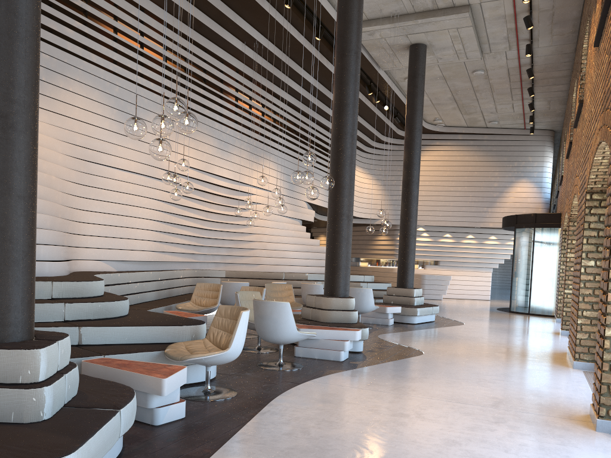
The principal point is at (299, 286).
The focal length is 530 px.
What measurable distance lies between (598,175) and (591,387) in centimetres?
249

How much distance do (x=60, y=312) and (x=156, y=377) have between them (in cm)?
170

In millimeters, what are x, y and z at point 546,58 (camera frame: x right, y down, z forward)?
(5739, -5271, 12201)

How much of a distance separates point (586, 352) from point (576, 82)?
7.38 meters

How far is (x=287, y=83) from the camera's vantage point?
12.5 m

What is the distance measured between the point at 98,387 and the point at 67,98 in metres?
5.49

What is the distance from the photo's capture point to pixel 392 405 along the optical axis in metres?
4.52

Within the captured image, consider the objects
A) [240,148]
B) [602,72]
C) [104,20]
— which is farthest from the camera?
[240,148]

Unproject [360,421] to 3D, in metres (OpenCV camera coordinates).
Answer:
(0.47, 1.03, 4.00)

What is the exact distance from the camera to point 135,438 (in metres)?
3.45

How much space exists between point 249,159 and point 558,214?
8.32m

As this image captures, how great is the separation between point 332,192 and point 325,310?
171 centimetres

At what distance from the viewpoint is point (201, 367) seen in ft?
16.4

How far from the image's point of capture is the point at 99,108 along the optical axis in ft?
25.7

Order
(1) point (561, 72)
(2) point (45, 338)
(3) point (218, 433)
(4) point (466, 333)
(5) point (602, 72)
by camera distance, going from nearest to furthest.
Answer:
(2) point (45, 338) → (3) point (218, 433) → (5) point (602, 72) → (4) point (466, 333) → (1) point (561, 72)

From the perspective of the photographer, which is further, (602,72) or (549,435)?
(602,72)

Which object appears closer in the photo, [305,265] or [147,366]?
[147,366]

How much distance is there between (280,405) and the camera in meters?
4.34

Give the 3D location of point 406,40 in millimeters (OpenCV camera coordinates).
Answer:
(2287, -5242, 11220)

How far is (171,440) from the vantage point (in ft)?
11.3

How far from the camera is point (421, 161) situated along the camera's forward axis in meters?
19.1

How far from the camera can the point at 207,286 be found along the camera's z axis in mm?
8913

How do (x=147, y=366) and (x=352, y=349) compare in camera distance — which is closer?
(x=147, y=366)
